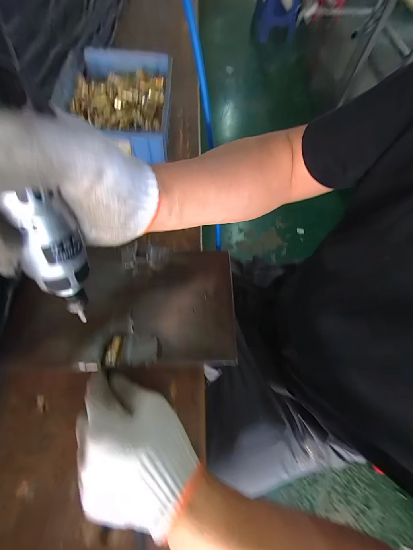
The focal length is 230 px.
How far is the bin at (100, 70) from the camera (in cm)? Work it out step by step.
Opposite edges: (51, 100), (170, 100)
Real size ≈ 24.9 cm
Size in the image = 170 - 51 = 119 px
Distance = focal length · real size / size in the image = 230 · 24.9 / 119 = 48.1 cm
